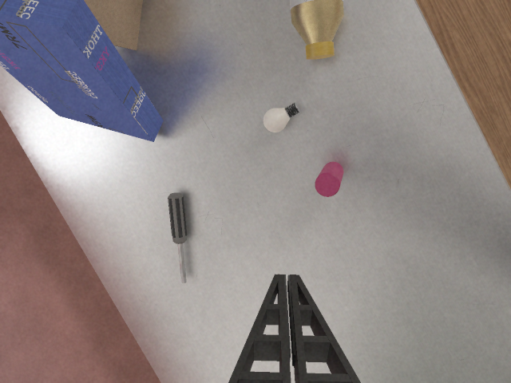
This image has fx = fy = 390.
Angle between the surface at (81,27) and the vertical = 0 deg
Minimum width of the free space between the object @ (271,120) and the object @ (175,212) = 14.8 centimeters
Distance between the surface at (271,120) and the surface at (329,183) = 10.7 centimeters
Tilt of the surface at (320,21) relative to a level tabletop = 33 deg
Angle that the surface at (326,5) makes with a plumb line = 63 deg
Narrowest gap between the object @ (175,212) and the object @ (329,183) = 18.6 centimeters
